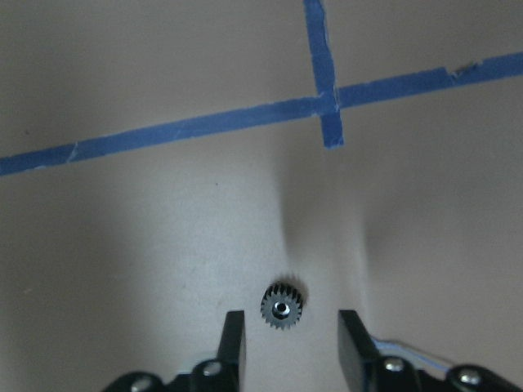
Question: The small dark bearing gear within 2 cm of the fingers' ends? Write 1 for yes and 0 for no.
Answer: 0

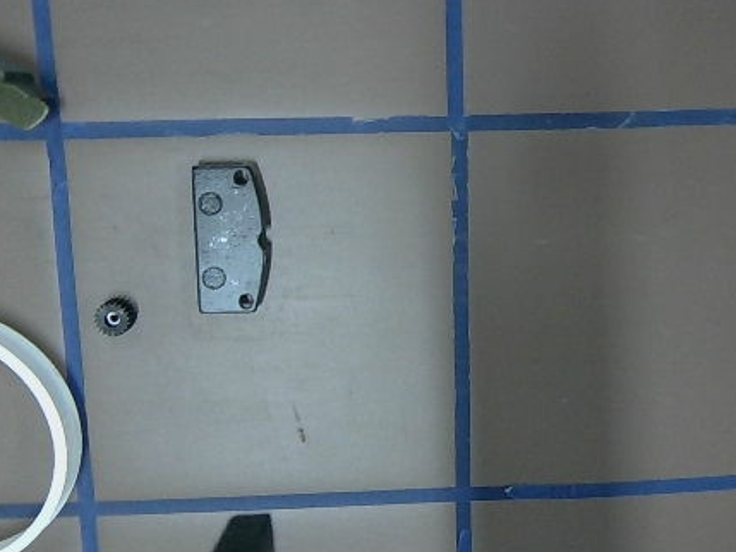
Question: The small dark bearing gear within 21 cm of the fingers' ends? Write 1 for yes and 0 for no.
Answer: 0

